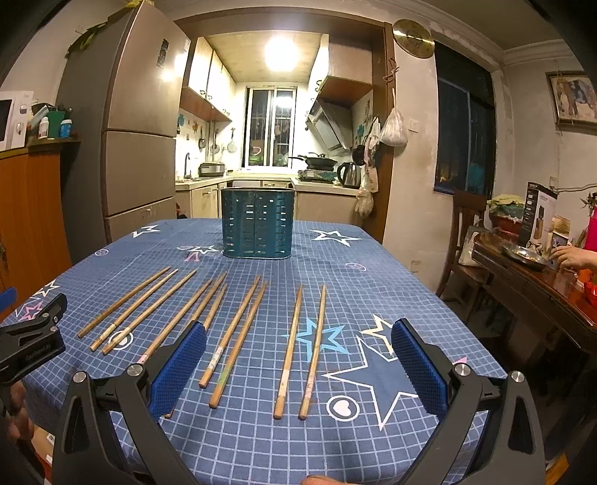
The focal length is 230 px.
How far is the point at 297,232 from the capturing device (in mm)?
670

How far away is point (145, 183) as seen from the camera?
871 mm

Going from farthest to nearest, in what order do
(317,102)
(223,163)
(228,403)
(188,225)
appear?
(223,163), (317,102), (188,225), (228,403)

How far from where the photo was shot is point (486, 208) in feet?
4.558

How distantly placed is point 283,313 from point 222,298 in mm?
93

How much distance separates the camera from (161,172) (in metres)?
0.993

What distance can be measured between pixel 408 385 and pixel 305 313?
0.162m

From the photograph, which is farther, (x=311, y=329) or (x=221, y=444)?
(x=311, y=329)

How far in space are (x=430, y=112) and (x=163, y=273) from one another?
171.7cm

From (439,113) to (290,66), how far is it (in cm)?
205.5

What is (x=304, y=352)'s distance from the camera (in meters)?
0.227

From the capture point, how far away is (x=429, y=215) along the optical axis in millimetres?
1413

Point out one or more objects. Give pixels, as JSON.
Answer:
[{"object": "wooden side table", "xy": [537, 275]}]

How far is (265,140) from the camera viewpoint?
3223 mm

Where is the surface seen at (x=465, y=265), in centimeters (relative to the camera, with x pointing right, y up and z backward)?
(123.2, -8.2, -135.9)

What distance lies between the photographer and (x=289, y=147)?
10.812 ft

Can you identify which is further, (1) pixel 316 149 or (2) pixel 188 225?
(1) pixel 316 149

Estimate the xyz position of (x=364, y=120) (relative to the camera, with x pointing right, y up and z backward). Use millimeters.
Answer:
(571, 1137, -1661)
